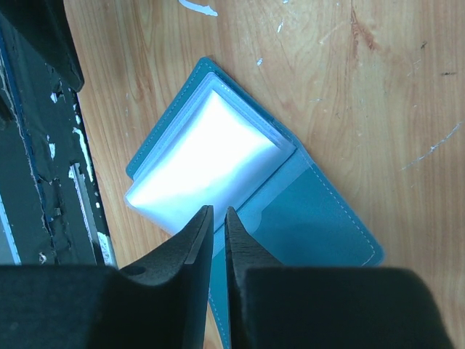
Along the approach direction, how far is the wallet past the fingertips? 4.5 centimeters
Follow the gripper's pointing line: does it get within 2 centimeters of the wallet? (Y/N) Y
